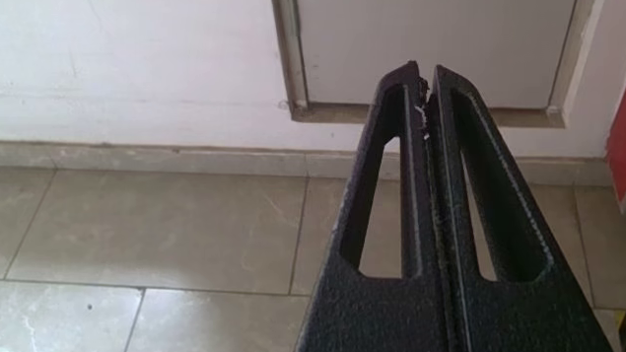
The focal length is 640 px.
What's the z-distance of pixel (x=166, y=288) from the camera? 134.8 cm
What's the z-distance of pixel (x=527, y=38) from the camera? 114.6 cm
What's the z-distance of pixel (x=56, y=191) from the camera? 152.2 cm
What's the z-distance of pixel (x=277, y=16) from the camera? 115.2 cm
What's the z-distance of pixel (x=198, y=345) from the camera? 126.9 cm
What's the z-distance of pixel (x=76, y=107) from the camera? 140.9 cm
